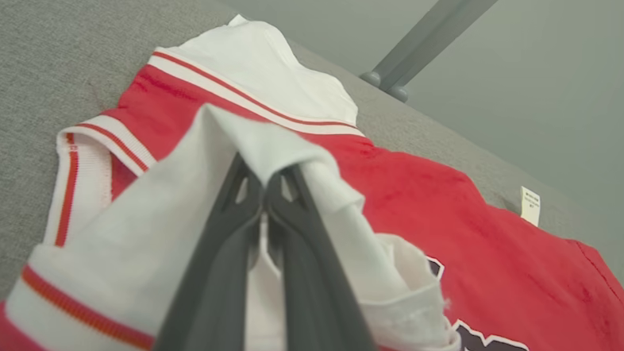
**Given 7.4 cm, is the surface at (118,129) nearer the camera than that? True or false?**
false

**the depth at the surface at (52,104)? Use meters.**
~0.170 m

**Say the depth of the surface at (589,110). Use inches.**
~30.3 in

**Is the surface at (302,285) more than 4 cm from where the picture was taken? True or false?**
true

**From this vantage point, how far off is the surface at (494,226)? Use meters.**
~0.316 m

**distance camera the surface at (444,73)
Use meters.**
~0.710 m

